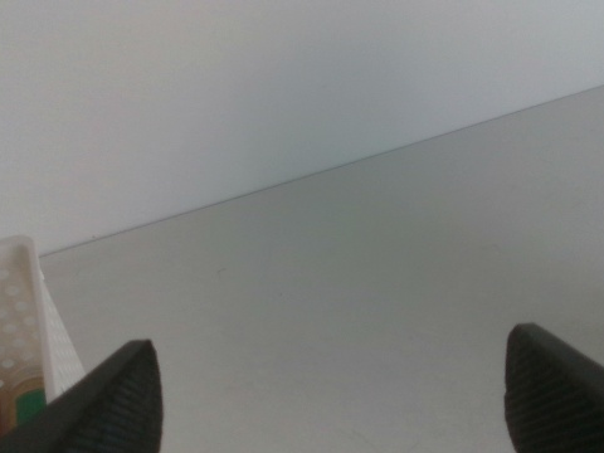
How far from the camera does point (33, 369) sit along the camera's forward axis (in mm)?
481

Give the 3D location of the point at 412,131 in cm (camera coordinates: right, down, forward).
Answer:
(13.9, -12.0, 71.8)

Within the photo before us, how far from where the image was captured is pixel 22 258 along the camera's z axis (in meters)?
0.42

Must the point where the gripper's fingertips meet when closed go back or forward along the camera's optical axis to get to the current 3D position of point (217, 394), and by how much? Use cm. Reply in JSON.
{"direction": "forward", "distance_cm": 34.6}

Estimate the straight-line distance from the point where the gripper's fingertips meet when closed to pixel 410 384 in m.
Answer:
0.35

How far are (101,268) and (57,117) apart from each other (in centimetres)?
16.0

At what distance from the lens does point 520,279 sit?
1.685 ft

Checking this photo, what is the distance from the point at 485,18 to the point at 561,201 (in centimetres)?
23.7

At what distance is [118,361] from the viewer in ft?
0.34

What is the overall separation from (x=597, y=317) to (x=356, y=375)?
20.6cm

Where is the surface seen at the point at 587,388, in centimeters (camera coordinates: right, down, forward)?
(4.4, 2.5, 8.7)

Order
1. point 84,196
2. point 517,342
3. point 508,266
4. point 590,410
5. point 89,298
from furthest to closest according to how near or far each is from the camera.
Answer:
point 84,196
point 89,298
point 508,266
point 517,342
point 590,410

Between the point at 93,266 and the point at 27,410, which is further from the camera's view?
the point at 93,266

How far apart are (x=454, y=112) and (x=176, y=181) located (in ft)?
1.18

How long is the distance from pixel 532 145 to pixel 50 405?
0.68 meters

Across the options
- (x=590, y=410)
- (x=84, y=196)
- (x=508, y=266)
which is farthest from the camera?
(x=84, y=196)

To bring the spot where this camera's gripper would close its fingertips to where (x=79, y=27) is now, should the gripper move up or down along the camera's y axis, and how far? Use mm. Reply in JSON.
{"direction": "up", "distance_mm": 212}

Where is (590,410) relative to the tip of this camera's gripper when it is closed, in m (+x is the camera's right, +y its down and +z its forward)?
(0.036, -0.003, -0.034)

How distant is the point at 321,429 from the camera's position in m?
0.43

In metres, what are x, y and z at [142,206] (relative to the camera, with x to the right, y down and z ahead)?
(-0.180, -0.022, 0.653)

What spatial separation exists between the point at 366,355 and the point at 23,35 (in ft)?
1.35

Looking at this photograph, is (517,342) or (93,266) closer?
(517,342)

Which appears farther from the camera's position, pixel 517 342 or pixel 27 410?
pixel 27 410

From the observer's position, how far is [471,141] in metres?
0.70

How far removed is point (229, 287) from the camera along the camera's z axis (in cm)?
56.2

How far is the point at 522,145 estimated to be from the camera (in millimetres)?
682

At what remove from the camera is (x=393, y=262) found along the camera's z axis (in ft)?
1.82
